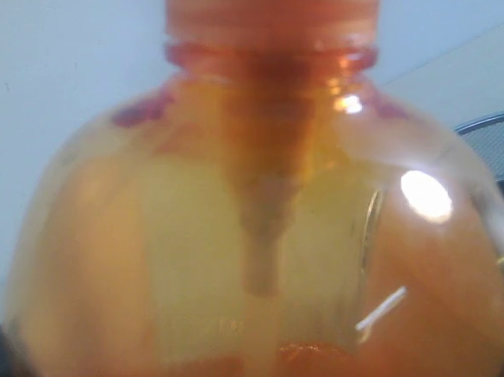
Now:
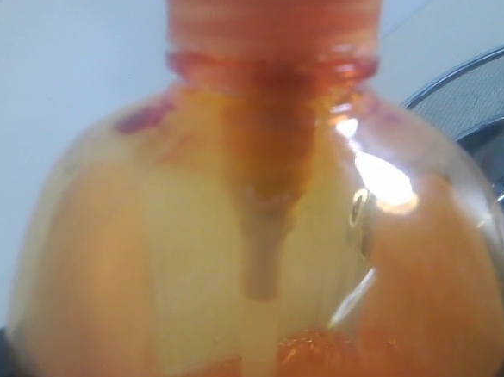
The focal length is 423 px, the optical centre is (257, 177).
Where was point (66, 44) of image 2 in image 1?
[110, 13]
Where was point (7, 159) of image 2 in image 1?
[29, 114]
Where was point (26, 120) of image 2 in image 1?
[56, 79]
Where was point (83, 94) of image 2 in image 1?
[116, 65]
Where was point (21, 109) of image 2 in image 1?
[53, 68]
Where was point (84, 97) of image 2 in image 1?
[117, 69]
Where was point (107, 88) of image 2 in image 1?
[140, 64]
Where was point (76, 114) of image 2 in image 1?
[105, 83]
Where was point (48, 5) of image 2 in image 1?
out of view
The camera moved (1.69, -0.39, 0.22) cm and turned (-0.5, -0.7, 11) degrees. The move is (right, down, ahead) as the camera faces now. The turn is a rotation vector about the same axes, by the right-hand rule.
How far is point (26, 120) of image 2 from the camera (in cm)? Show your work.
Match in image 1: (56, 79)
Lens distortion: small
With the camera's turn undone = (56, 79) rotated by (0.5, 0.7, -11) degrees = (47, 115)
Disparity in x = 47 − 26 = 21 px
Pixels from centre = 47 − 257 = -210 px
Depth = (focal length × move right − pixels from centre × move ahead) ÷ disparity = (423 × 1.69 − (-210) × 0.22) ÷ 21 = (714.87 − (-46.2)) ÷ 21 = 761.07 ÷ 21 = 36.2 cm
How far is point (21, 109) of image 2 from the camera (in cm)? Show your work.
Match in image 1: (53, 68)
Lens distortion: small
With the camera's turn undone = (53, 68) rotated by (0.5, 0.7, -11) degrees = (42, 105)
Disparity in x = 42 − 21 = 21 px
Pixels from centre = 42 − 257 = -215 px
Depth = (focal length × move right − pixels from centre × move ahead) ÷ disparity = (423 × 1.69 − (-215) × 0.22) ÷ 21 = (714.87 − (-47.3)) ÷ 21 = 762.17 ÷ 21 = 36.3 cm
